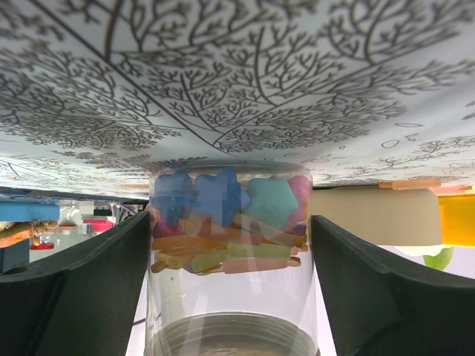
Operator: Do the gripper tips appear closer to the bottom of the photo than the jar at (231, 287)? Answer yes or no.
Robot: No.
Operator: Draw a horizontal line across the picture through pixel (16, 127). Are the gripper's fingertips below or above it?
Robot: Below.
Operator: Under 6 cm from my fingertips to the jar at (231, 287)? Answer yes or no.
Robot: Yes.
